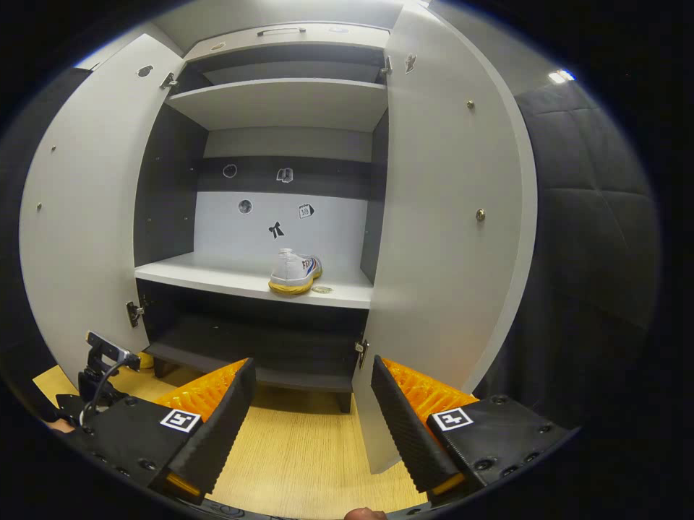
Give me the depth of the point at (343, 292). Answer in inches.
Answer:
15.4 in
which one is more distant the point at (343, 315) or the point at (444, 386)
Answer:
The point at (343, 315)
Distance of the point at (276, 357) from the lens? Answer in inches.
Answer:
16.4 in
